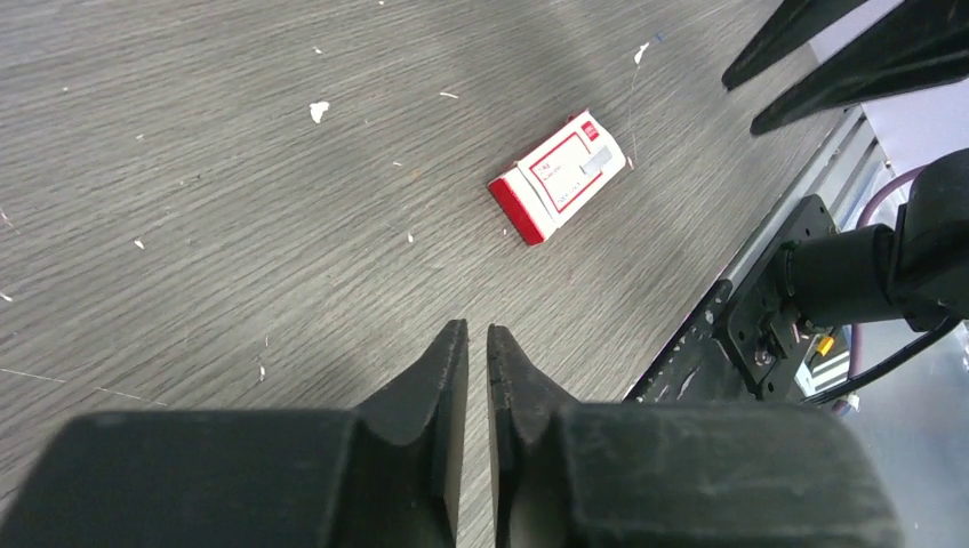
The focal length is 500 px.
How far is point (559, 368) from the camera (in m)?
0.237
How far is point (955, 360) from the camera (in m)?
0.515
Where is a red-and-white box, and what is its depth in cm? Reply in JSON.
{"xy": [557, 177], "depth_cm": 24.0}
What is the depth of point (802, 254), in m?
0.335
